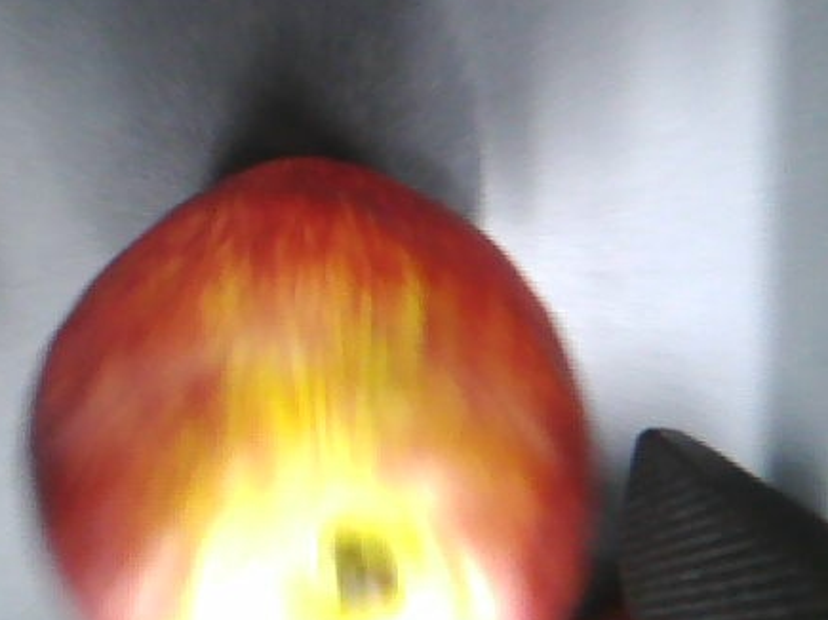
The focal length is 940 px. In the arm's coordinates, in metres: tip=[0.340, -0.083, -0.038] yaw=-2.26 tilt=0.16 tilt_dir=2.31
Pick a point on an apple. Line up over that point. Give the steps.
Apple: at (316, 411)
Spot straight below the gripper: (294, 504)
Gap right in the image ~ 0.001 m
Gap up in the image ~ 0.025 m
Image right, in the arm's axes = (cos(yaw), sin(yaw)) = (cos(-2.26), sin(-2.26)) = (-0.636, -0.772)
Image up, in the arm's axes = (-sin(yaw), cos(yaw)) = (0.772, -0.636)
Move = gap right * image right + gap up * image up = 0.001 * (-0.636, -0.772) + 0.025 * (0.772, -0.636) = (0.019, -0.017) m
New position = tip + move = (0.340, -0.083) + (0.019, -0.017) = (0.359, -0.100) m
Length of the move = sqrt(0.019**2 + (-0.017)**2) = 0.025 m
Already lined up (within 0.02 m)? 0.025 >= 0.02, so no
